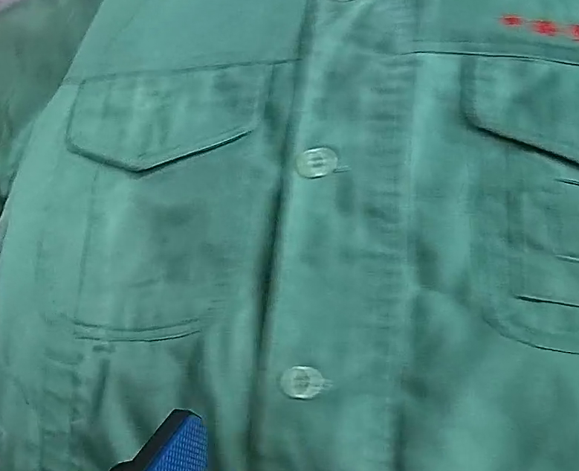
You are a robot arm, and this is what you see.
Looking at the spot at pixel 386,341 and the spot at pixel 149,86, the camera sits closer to the spot at pixel 386,341.
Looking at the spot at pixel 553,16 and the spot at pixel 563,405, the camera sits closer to the spot at pixel 563,405.
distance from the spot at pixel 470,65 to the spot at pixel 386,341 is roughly 5.8 inches
